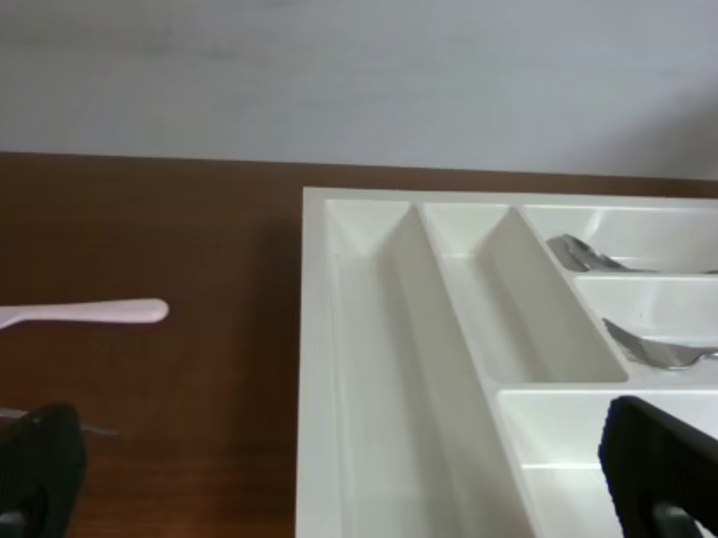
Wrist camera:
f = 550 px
1. The distance from the gripper fingertips to the thin metal utensil at column 576, row 247 is what? [centimeters]
40.7
2. The distance from the gripper fingertips to the fork at column 662, row 354 is what? [centimeters]
35.0
